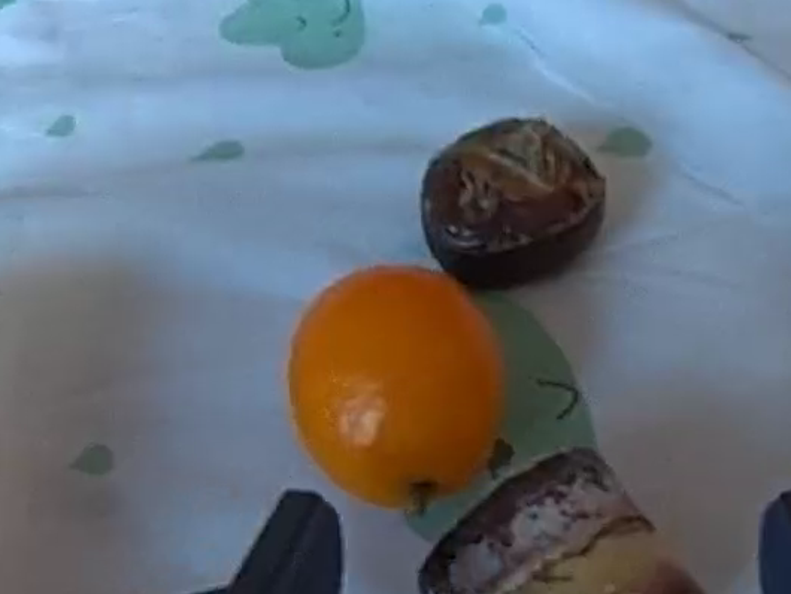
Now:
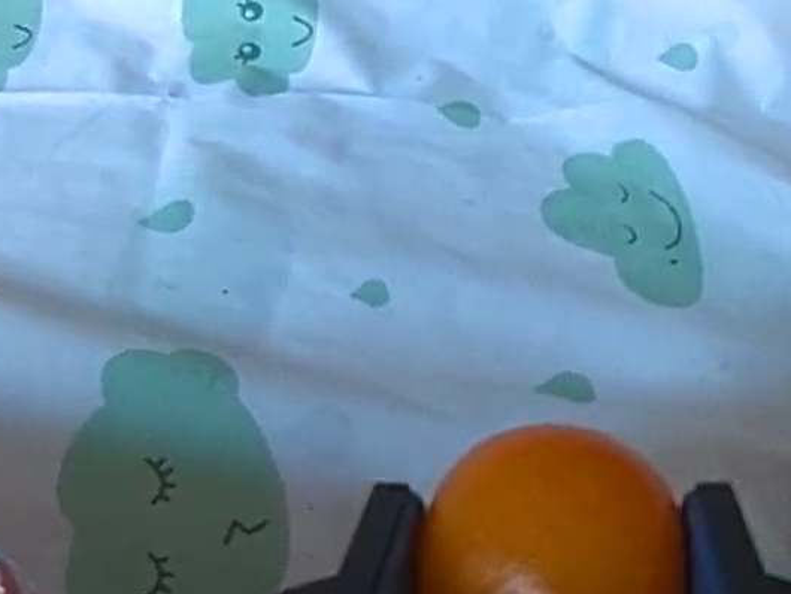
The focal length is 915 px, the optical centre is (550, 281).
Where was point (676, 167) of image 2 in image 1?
out of view
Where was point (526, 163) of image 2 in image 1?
out of view
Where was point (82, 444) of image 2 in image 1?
out of view
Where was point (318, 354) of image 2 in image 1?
[15, 181]
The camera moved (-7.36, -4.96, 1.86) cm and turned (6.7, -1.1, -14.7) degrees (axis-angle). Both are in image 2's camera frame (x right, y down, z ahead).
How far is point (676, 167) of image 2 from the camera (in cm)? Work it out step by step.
Match in image 1: out of view, so can't triangulate
Estimated depth ~ 27.3 cm
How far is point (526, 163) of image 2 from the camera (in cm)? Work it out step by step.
Match in image 1: out of view, so can't triangulate
Estimated depth ~ 26.5 cm
